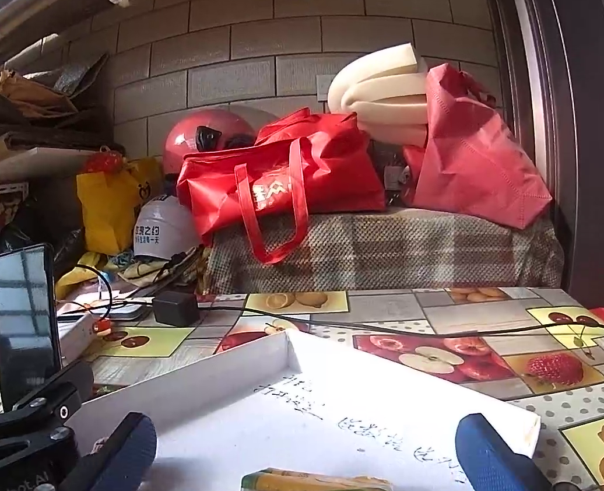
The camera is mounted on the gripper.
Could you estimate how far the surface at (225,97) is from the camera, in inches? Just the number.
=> 39.5
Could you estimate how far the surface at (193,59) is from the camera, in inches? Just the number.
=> 39.1
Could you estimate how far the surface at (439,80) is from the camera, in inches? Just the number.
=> 24.1
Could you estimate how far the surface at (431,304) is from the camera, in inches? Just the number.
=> 19.8
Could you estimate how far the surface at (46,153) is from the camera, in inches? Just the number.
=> 26.3
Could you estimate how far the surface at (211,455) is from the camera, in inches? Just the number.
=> 8.5
